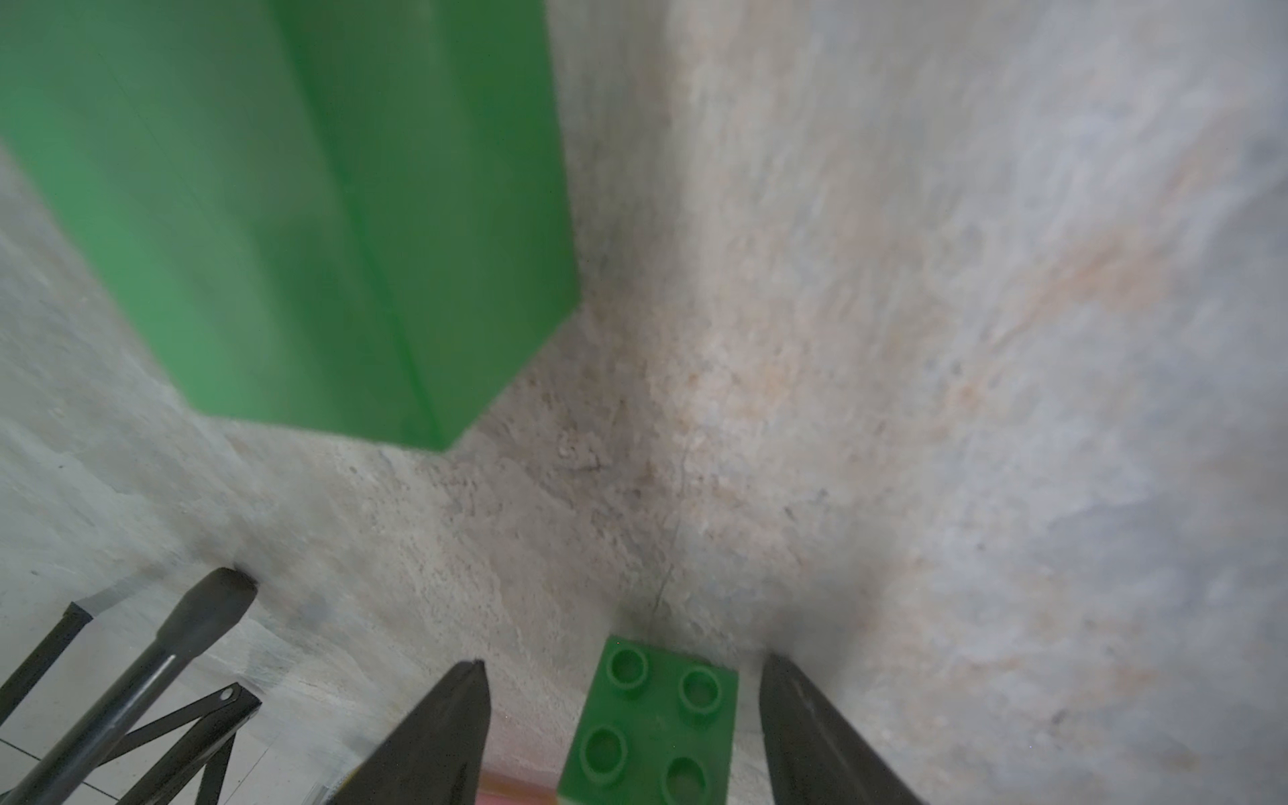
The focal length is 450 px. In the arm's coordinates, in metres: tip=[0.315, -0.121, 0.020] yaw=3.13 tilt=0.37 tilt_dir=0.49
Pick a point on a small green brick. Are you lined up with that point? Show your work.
Small green brick: at (655, 719)
Going straight down, the gripper lands at: (626, 677)
Error right in the image ≈ 0.009 m
Error up in the image ≈ 0.003 m
Image right, in the arm's axes = (cos(yaw), sin(yaw)) = (cos(3.13), sin(3.13)) = (-1.000, 0.012)
Image up, in the arm's axes = (-sin(yaw), cos(yaw)) = (-0.012, -1.000)
Move = error right × image right + error up × image up = 0.009 × (-1.000, 0.012) + 0.003 × (-0.012, -1.000) = (-0.009, -0.003) m
Target = tip + move = (0.315, -0.121) + (-0.009, -0.003) = (0.306, -0.124) m
Length of the move = √((-0.009)² + (-0.003)²) = 0.009 m
Lined up (within 0.02 m)? 0.009 < 0.02, so yes
